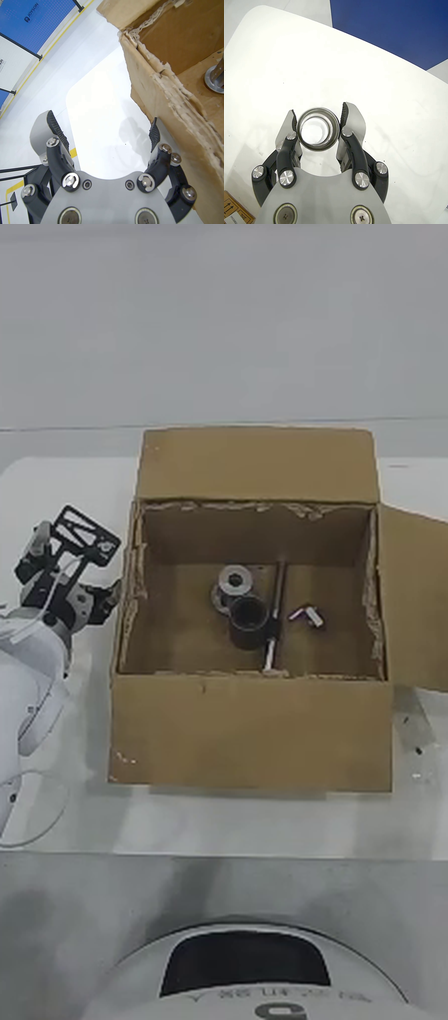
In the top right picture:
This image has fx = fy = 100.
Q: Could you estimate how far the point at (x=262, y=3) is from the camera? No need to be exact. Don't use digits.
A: nine hundred sixty-two millimetres
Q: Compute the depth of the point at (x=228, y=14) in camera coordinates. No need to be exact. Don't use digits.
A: nine hundred eighty-one millimetres
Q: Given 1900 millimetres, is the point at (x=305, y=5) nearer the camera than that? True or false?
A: true
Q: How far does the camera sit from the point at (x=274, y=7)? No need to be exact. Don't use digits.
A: nine hundred fifty-two millimetres
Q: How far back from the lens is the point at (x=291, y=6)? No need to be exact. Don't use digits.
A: nine hundred forty millimetres
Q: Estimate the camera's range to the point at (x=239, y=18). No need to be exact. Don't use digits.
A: nine hundred sixty-nine millimetres
